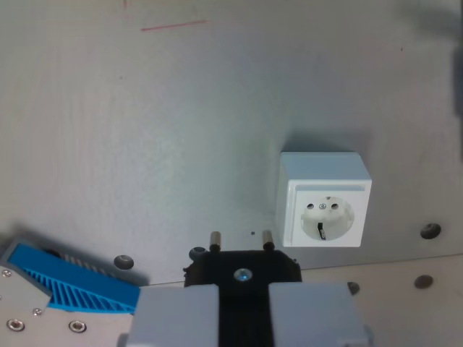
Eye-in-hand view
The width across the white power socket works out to 71 millimeters.
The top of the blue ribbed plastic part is 35 millimeters above the tabletop.
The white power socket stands 52 millimeters high.
